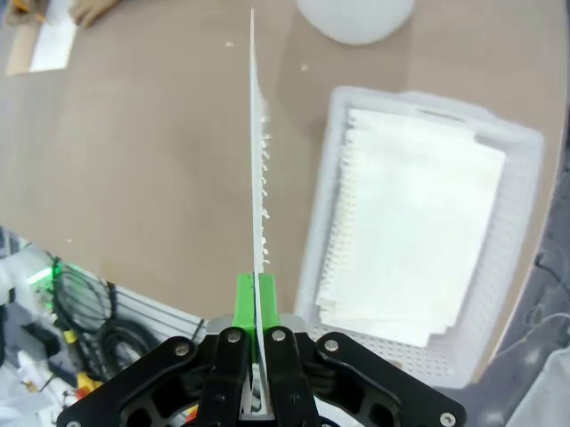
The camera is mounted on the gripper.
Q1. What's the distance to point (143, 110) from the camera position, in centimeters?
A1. around 41.2 cm

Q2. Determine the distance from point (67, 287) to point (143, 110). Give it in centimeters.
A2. around 58.8 cm

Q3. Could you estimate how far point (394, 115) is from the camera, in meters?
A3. around 0.320 m

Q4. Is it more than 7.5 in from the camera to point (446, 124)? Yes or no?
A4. yes

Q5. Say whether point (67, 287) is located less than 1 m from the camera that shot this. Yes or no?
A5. yes

